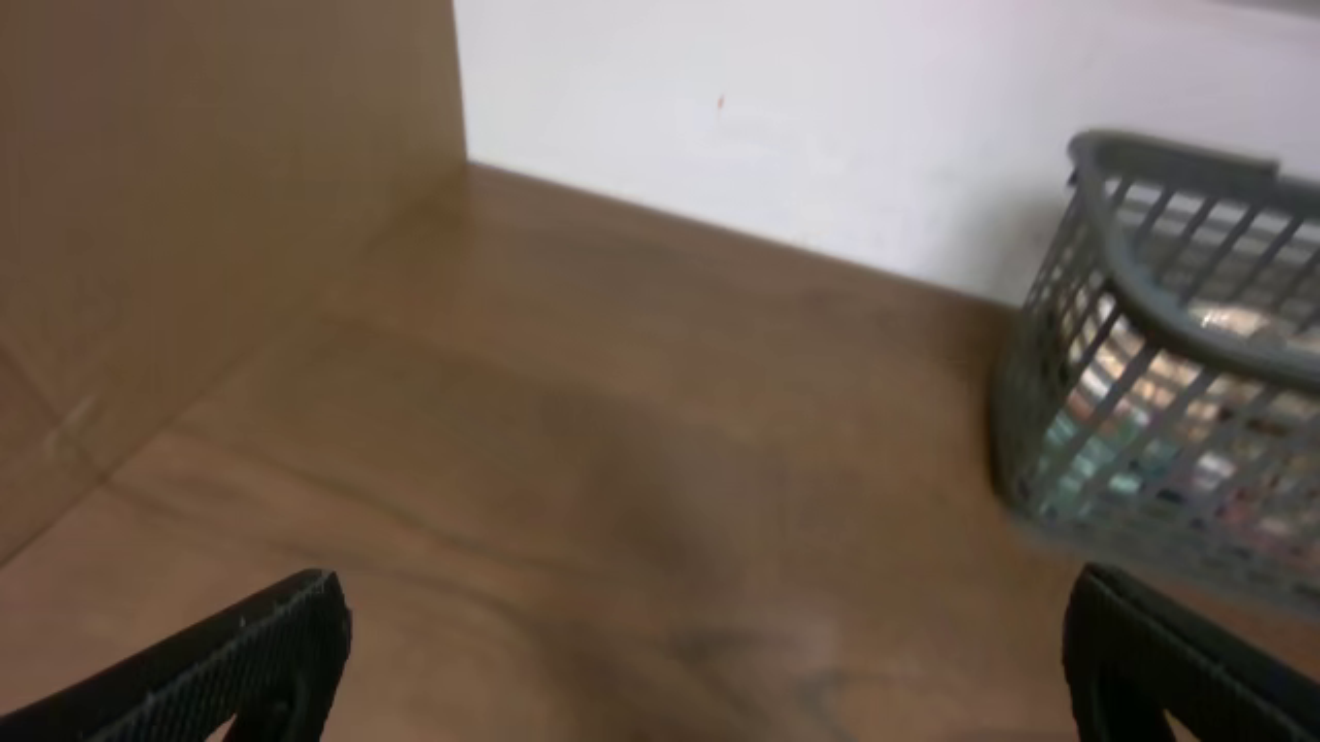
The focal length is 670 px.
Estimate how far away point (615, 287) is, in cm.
80.6
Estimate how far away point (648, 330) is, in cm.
75.7
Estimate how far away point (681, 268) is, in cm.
84.2
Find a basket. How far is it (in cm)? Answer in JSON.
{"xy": [1158, 392], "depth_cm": 47.0}
